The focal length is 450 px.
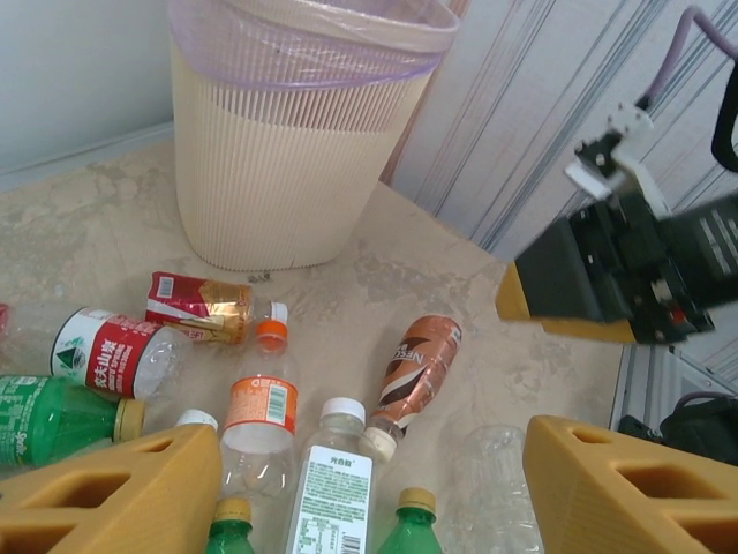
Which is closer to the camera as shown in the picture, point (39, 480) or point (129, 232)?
point (39, 480)

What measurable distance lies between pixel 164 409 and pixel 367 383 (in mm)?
196

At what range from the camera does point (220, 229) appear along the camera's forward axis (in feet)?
1.551

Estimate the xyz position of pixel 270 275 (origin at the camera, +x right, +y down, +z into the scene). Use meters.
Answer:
(-0.111, 0.001, 0.532)

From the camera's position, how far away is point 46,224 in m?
0.478

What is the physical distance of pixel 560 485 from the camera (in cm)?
7.7

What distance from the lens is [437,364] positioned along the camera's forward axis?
44.7 cm

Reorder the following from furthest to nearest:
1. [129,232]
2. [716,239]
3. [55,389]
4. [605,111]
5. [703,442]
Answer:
[605,111] > [129,232] > [703,442] > [55,389] > [716,239]

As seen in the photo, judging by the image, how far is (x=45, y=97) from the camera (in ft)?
1.847

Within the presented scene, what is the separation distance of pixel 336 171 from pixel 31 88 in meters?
0.413

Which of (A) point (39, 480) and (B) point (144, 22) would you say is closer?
(A) point (39, 480)

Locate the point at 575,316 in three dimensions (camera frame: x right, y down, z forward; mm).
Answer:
(109, 22, 231)

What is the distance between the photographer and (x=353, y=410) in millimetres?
398

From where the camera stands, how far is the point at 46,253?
17.83 inches

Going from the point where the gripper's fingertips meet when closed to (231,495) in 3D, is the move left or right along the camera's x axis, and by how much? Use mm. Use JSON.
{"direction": "left", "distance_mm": 98}

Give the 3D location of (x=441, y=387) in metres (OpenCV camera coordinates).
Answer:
(0.077, 0.114, 0.454)

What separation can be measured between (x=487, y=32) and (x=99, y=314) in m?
0.605

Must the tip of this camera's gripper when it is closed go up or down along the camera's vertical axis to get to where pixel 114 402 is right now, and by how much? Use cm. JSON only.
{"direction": "down", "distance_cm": 6.4}

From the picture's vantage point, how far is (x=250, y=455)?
333 mm

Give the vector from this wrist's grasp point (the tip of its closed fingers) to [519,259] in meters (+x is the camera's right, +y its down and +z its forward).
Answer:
(0.089, -0.043, 0.166)

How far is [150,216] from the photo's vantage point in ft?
1.750

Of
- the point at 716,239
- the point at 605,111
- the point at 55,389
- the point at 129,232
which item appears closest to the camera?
the point at 716,239

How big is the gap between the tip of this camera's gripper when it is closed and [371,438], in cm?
32.3

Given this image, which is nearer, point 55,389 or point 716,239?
point 716,239

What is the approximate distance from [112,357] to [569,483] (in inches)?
13.67

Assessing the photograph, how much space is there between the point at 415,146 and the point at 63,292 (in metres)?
0.562

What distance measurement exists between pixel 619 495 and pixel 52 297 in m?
0.490
